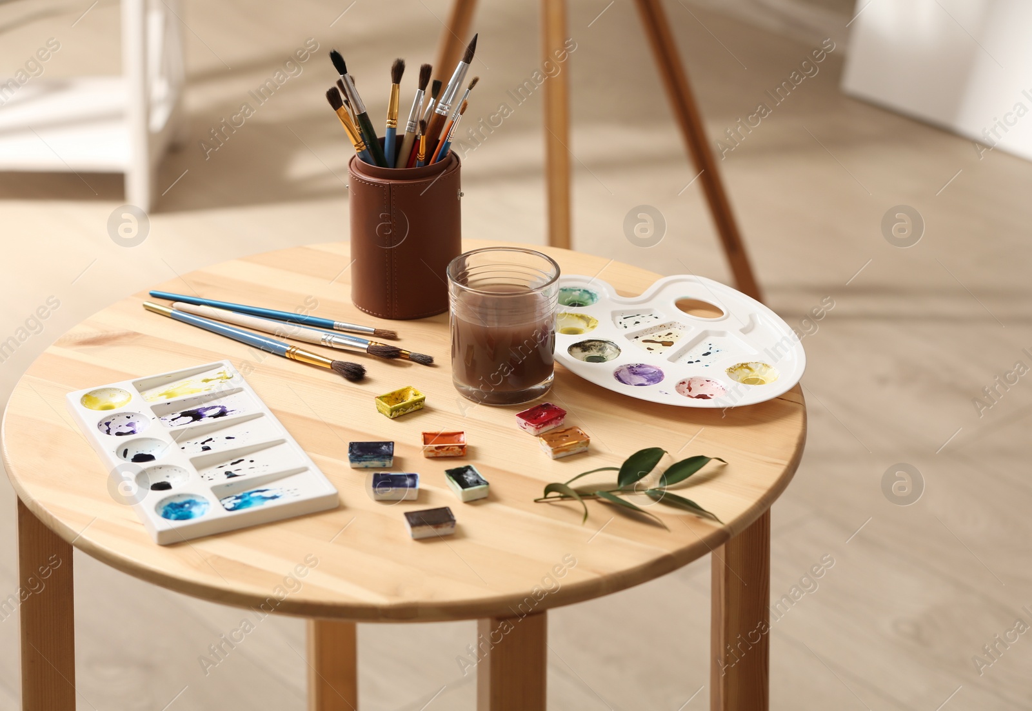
- the leafy twig depth from viewpoint (centimeters): 95.6
- the kidney-shaped palette seen at [677, 342] depth from viewpoint (centimeters): 109.9
- the rectangular palette tray seen at [198, 453] depth from viewpoint (centimeters): 96.5
- the glass cup depth from viewpoint (centimeters): 101.1
- the spot at [173, 350] depth from viewpoint (centimeters): 108.2
- the spot at [402, 610] depth from viewpoint (centimeters): 87.0
- the paintbrush seen at [304, 332] distance to camera (centimeters): 110.3
